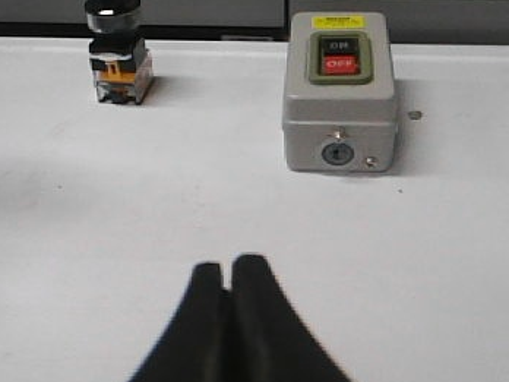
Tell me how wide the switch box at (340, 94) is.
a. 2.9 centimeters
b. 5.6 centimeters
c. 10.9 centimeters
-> b
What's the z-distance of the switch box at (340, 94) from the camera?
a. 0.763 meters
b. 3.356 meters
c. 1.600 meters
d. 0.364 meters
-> d
